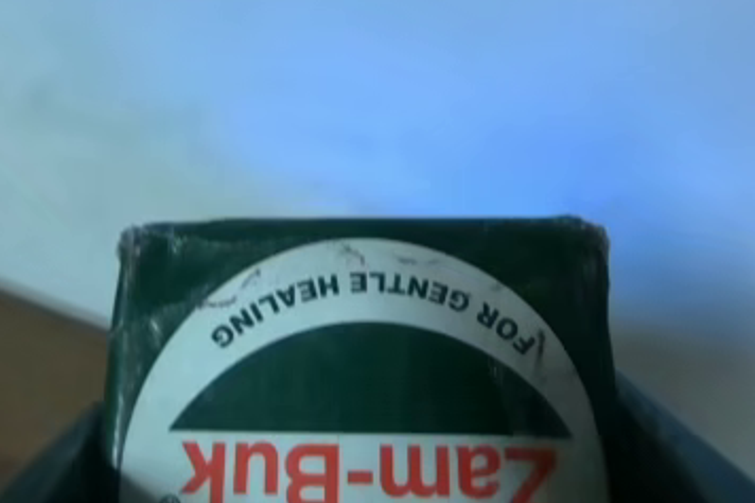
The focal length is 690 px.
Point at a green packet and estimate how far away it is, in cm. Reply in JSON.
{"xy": [359, 431], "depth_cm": 7.4}
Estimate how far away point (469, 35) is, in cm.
18.3
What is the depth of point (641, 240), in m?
0.204
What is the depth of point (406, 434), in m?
0.074
